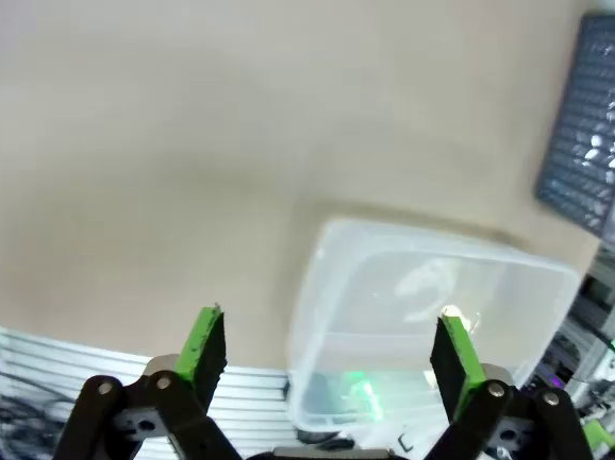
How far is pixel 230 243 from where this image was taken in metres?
0.35

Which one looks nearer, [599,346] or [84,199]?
[84,199]

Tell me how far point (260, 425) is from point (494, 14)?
74.5 centimetres

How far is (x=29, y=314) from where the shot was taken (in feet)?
1.03

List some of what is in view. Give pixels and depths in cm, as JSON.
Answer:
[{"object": "grey basket", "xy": [607, 124], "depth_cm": 32.4}]

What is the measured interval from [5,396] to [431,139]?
74.0 cm

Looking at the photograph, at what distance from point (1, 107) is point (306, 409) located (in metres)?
0.39

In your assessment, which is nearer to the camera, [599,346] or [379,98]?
[379,98]

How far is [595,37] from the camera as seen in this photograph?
0.33 meters

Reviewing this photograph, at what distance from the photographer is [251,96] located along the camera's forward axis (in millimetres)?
302

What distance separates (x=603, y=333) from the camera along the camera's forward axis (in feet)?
4.03

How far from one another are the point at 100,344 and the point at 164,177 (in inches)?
7.68

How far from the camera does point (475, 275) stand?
458mm

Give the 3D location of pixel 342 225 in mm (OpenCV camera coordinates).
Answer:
(33, -4, 371)

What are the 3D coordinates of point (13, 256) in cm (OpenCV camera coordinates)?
(-27.8, 2.6, 29.0)

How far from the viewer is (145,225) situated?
31.9 cm

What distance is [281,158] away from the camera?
13.01 inches

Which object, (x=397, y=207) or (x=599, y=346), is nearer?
(x=397, y=207)
